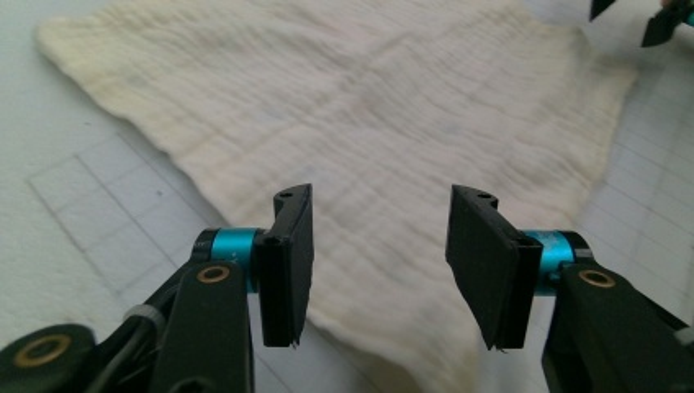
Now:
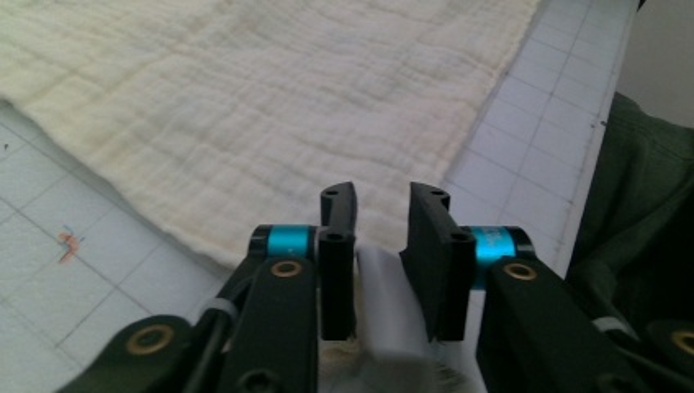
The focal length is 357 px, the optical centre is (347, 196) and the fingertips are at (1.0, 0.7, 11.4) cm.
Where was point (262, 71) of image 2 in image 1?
[379, 152]
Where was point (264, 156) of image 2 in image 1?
[378, 239]
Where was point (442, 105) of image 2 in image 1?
[542, 212]
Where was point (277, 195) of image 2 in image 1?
[389, 281]
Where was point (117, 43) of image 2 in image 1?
[253, 108]
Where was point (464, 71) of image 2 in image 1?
[561, 178]
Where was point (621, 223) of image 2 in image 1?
out of view
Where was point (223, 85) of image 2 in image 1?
[344, 161]
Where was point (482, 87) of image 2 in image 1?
[577, 198]
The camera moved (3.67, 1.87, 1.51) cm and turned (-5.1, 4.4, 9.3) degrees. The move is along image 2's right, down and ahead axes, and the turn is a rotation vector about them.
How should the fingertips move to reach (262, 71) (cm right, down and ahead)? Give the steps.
In image 1: (379, 152)
Lens distortion: small
With the camera's turn undone = (379, 152) rotated by (5.1, -4.4, -9.3) degrees = (342, 117)
Disparity in x = 342 - 262 = 80 px
Pixels from centre = 342 - 347 = -5 px
Depth = (focal length * move right - pixels from centre * move ahead) / disparity = (357 * 3.67 - (-5) * 1.51) / 80 = (1310.19 - (-7.55)) / 80 = 1317.74 / 80 = 16.5 cm
Right of the camera = (x - centre x) * depth / focal length = (262 - 347) * 16.5 / 357 = -3.9 cm
Down from the camera = (y - centre y) * depth / focal length = (71 - 196) * 16.5 / 357 = -5.8 cm
From the fingertips = (right, down, depth) - fingertips = (-3.9, -5.8, 16.5) - (1.0, 0.7, 11.4) = (-4.9, -6.5, 5.1) cm
Between the fingers? no
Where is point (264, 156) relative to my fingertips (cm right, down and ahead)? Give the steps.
In image 1: (378, 239)
Lens distortion: small
With the camera's turn undone = (378, 239) rotated by (5.1, -4.4, -9.3) degrees = (354, 204)
Disparity in x = 354 - 264 = 90 px
Pixels from centre = 354 - 347 = 7 px
Depth = (focal length * move right - pixels from centre * move ahead) / disparity = (357 * 3.67 - 7 * 1.51) / 90 = (1310.19 - 10.57) / 90 = 1299.62 / 90 = 14.4 cm
Right of the camera = (x - centre x) * depth / focal length = (264 - 347) * 14.4 / 357 = -3.3 cm
Down from the camera = (y - centre y) * depth / focal length = (156 - 196) * 14.4 / 357 = -1.6 cm
From the fingertips = (right, down, depth) - fingertips = (-3.3, -1.6, 14.4) - (1.0, 0.7, 11.4) = (-4.3, -2.3, 3.0) cm
Between the fingers? no
